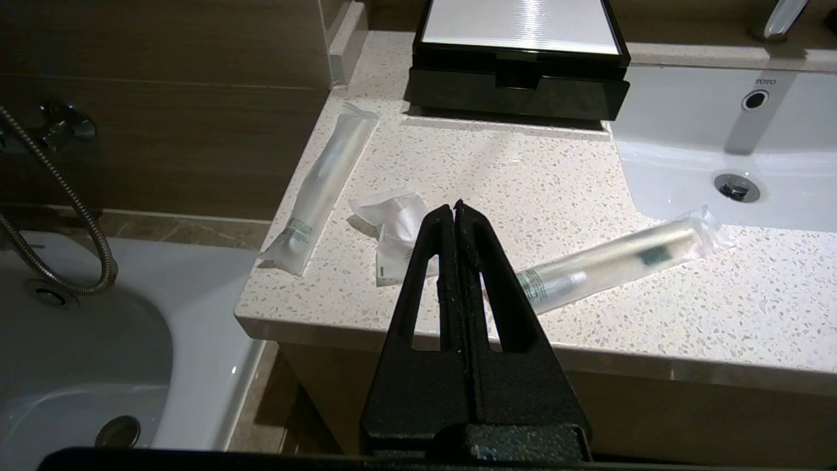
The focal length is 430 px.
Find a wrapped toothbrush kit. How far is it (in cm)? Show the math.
Position in the image: (614, 261)
Edge pixels: (617, 238), (632, 281)
Size in the image = sqrt((632 - 617)**2 + (281 - 238)**2) = 46 px
Real size ~ 3.6 cm
Depth = focal length * real size / size in the image = 430 * 3.6 / 46 = 33.7 cm
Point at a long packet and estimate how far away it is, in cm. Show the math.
Position in the image: (320, 187)
Edge pixels: (303, 181), (337, 198)
Size in the image = sqrt((337 - 303)**2 + (198 - 181)**2) = 38 px
Real size ~ 3.3 cm
Depth = focal length * real size / size in the image = 430 * 3.3 / 38 = 37.3 cm
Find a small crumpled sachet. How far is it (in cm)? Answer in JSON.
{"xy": [392, 229], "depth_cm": 33.7}
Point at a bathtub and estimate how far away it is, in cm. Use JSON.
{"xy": [79, 366], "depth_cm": 81.6}
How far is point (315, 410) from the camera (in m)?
0.56
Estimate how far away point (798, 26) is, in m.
0.58
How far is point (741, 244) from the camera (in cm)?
34.3
